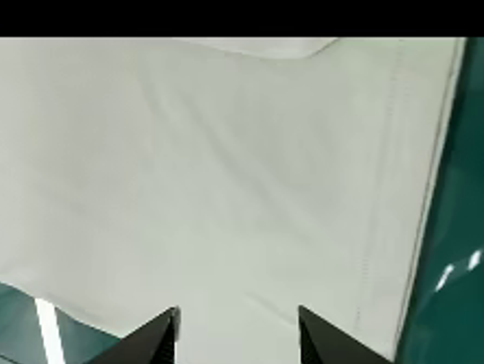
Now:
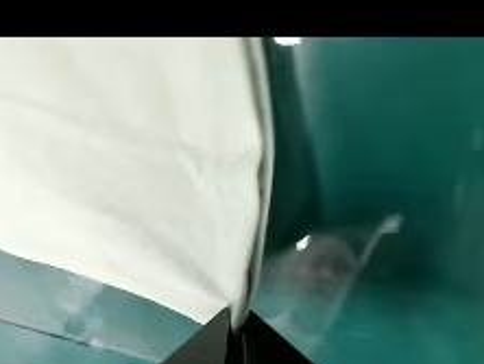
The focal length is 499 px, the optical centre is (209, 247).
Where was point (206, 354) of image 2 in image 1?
on the gripper
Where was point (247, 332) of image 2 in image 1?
on the gripper
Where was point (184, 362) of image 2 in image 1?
on the gripper
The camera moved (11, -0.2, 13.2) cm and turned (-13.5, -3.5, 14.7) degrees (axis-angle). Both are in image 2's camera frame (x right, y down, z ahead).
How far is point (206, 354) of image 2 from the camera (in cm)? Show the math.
In image 1: it moves with the camera, so can't triangulate
Estimated depth: about 12.8 cm
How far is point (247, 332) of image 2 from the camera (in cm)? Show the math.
In image 1: it moves with the camera, so can't triangulate
Estimated depth: about 14.2 cm
